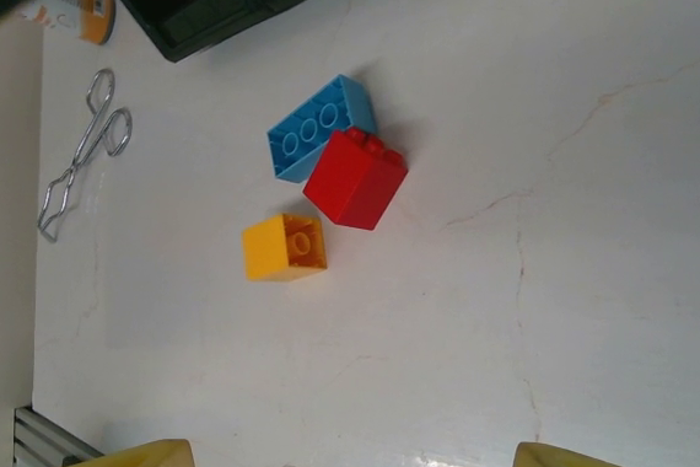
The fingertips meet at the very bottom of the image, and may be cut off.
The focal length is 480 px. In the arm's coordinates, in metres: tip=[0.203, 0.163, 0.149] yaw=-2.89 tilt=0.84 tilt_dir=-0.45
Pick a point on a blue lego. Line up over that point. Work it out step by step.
Blue lego: pixel (342, 107)
Spot straight below the gripper: (570, 383)
Offset right in the picture ≈ -0.108 m
Offset up in the picture ≈ 0.139 m
Picture right, in the arm's axes = (cos(yaw), sin(yaw)) = (cos(-2.89), sin(-2.89)) = (-0.969, -0.249)
Picture up, in the arm's axes = (-sin(yaw), cos(yaw)) = (0.249, -0.969)
Move = offset right × picture right + offset up × picture up = -0.108 × (-0.969, -0.249) + 0.139 × (0.249, -0.969) = (0.139, -0.108) m
New position = tip + move = (0.203, 0.163) + (0.139, -0.108) = (0.342, 0.055) m
Length of the move = √(0.139² + (-0.108)²) = 0.176 m
Already lined up (within 0.02 m)? 0.176 ≥ 0.02, so no
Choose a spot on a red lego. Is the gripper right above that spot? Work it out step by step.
Red lego: pixel (357, 175)
Spot straight below the gripper: (570, 383)
Offset right in the picture ≈ -0.087 m
Offset up in the picture ≈ 0.096 m
Picture right, in the arm's axes = (cos(yaw), sin(yaw)) = (cos(-2.89), sin(-2.89)) = (-0.969, -0.249)
Picture up, in the arm's axes = (-sin(yaw), cos(yaw)) = (0.249, -0.969)
Move = offset right × picture right + offset up × picture up = -0.087 × (-0.969, -0.249) + 0.096 × (0.249, -0.969) = (0.108, -0.071) m
New position = tip + move = (0.203, 0.163) + (0.108, -0.071) = (0.311, 0.092) m
Length of the move = √(0.108² + (-0.071)²) = 0.129 m
Lined up (within 0.02 m)? 0.129 ≥ 0.02, so no
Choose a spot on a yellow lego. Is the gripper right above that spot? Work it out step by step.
Yellow lego: pixel (284, 247)
Spot straight below the gripper: (570, 383)
Offset right in the picture ≈ -0.141 m
Offset up in the picture ≈ 0.065 m
Picture right, in the arm's axes = (cos(yaw), sin(yaw)) = (cos(-2.89), sin(-2.89)) = (-0.969, -0.249)
Picture up, in the arm's axes = (-sin(yaw), cos(yaw)) = (0.249, -0.969)
Move = offset right × picture right + offset up × picture up = -0.141 × (-0.969, -0.249) + 0.065 × (0.249, -0.969) = (0.153, -0.028) m
New position = tip + move = (0.203, 0.163) + (0.153, -0.028) = (0.356, 0.135) m
Length of the move = √(0.153² + (-0.028)²) = 0.156 m
Lined up (within 0.02 m)? 0.156 ≥ 0.02, so no
